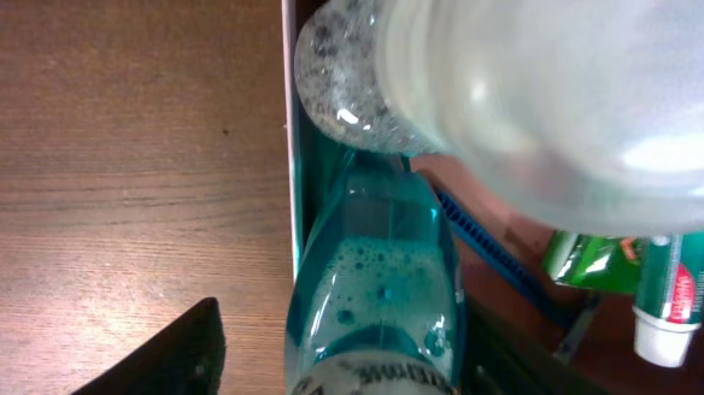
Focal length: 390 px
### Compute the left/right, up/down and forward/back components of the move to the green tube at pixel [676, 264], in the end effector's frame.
Right: 13.8 centimeters / down: 2.9 centimeters / forward: 5.7 centimeters.

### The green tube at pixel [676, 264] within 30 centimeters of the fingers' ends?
Yes.

